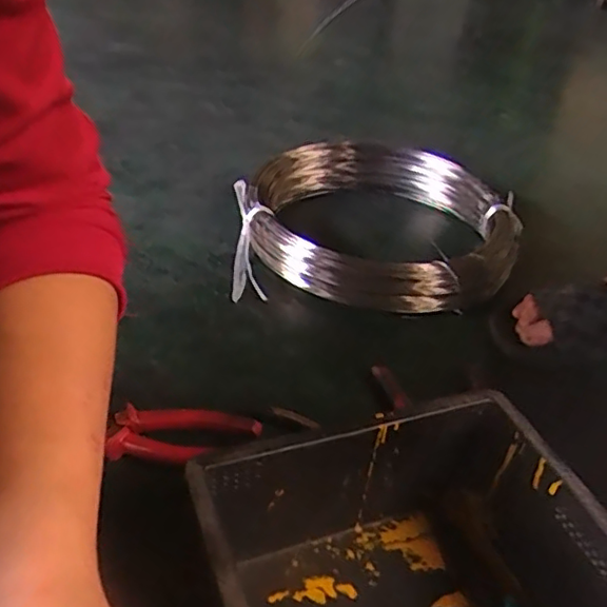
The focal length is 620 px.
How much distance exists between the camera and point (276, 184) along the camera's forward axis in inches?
34.91

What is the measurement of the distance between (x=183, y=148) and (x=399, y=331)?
534 millimetres

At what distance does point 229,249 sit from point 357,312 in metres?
0.205

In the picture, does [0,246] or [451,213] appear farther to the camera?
[451,213]

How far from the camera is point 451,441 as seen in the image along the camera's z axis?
1.685ft

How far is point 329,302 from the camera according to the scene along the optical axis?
2.486ft

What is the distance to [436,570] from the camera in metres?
0.474

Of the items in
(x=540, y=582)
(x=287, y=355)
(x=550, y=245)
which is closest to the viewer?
(x=540, y=582)

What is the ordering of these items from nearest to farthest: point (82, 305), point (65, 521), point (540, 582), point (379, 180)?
point (65, 521), point (82, 305), point (540, 582), point (379, 180)

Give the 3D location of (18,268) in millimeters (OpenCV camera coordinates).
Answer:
(-125, -15, 271)

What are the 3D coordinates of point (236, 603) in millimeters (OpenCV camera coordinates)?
(-34, 154, 317)

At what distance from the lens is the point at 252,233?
81.3 centimetres

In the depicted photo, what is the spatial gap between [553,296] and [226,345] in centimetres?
37.7

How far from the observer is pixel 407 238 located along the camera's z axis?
0.963 m

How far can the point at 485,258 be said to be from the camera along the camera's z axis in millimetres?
844

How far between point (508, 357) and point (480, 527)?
244 mm

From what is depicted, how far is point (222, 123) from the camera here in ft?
4.163

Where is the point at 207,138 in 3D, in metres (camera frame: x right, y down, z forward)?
(-0.198, -0.338, 1.269)

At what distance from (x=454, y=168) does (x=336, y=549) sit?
662 mm

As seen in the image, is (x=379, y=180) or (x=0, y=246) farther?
(x=379, y=180)

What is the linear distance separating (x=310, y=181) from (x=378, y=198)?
130mm

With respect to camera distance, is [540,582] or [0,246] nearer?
[0,246]

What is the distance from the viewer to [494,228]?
875 millimetres
